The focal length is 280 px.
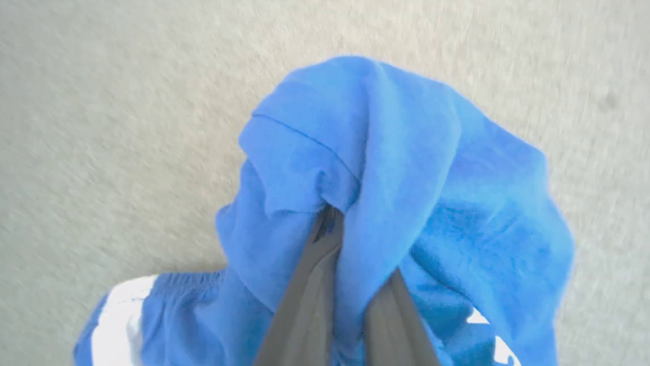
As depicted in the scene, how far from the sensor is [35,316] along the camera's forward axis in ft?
0.544

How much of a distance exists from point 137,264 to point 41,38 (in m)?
0.164

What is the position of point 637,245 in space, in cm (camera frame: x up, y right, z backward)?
(-3.4, 16.9, -14.0)

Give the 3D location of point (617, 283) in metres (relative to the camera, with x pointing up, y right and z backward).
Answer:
(-0.054, 0.154, -0.139)

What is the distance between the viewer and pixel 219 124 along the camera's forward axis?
16.3cm

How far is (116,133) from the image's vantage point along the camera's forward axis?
16.7 cm

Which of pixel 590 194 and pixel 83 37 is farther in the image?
pixel 83 37

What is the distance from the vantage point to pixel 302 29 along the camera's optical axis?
16.7 centimetres

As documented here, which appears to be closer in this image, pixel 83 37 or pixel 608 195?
pixel 608 195

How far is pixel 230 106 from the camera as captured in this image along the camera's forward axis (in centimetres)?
16.3

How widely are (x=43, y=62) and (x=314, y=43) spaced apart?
0.176 m

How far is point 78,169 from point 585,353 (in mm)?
295

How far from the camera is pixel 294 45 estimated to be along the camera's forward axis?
166 mm

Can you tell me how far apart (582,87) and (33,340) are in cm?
35.5

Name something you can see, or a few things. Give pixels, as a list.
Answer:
- garment [392,157]

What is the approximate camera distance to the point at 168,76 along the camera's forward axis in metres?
0.169

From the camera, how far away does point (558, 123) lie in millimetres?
151
